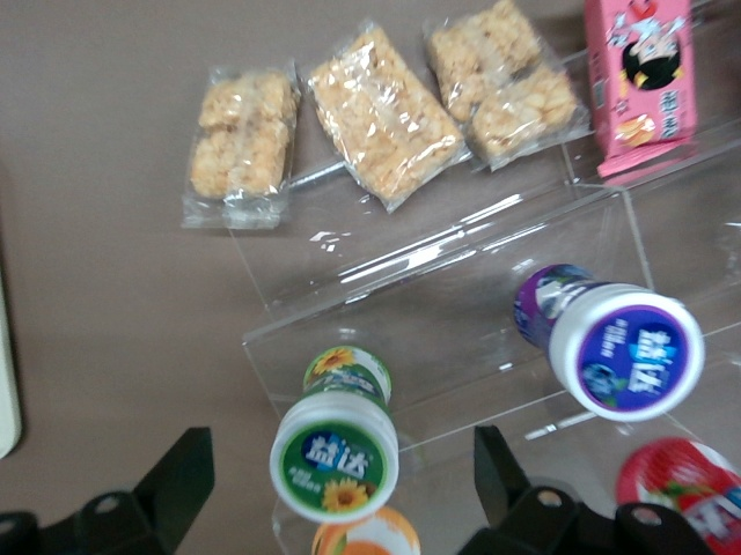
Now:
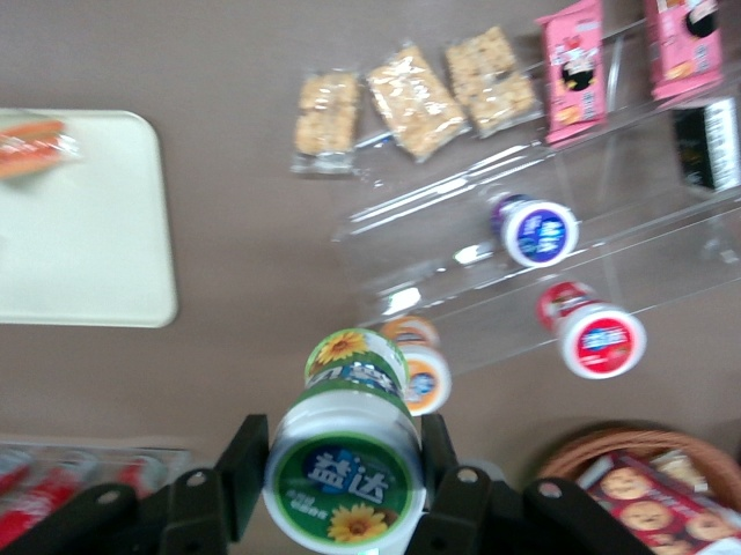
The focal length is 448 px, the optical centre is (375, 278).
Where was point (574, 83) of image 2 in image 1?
[644, 78]
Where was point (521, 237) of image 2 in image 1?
[591, 364]
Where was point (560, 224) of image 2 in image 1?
[673, 338]
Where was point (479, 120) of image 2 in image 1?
[487, 141]
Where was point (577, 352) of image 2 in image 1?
out of view
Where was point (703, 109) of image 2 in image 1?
out of view
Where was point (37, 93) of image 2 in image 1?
out of view
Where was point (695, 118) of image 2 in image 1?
out of view
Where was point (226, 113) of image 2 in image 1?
[93, 137]
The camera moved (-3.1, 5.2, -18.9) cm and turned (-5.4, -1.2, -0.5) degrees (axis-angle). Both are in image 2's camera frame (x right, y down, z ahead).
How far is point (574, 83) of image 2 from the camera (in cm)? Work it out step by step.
In image 1: (644, 78)
Lens distortion: small
Corrected for the turn = (644, 78) rotated by (5.4, 1.2, 0.5) degrees = (673, 24)
Shift in x = 673 - 574 = 99 px
Pixels from centre = 673 - 375 = 298 px
Depth = (focal length * move right - pixels from centre * move ahead) / shift = (448 * (-3.1) - 298 * (-18.9)) / 99 = (-1388.8 - (-5632.2)) / 99 = 4243.4 / 99 = 42.9 cm
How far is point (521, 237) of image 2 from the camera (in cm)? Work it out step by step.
In image 1: (591, 364)
Lens distortion: small
Corrected for the turn = (591, 364) rotated by (5.4, 1.2, 0.5) degrees = (599, 323)
Shift in y = 323 - 237 = 86 px
Pixels from centre = 323 - 278 = 45 px
Depth = (focal length * move down - pixels from centre * move ahead) / shift = (448 * 5.2 - 45 * (-18.9)) / 86 = (2329.6 - (-850.5)) / 86 = 3180.1 / 86 = 37.0 cm
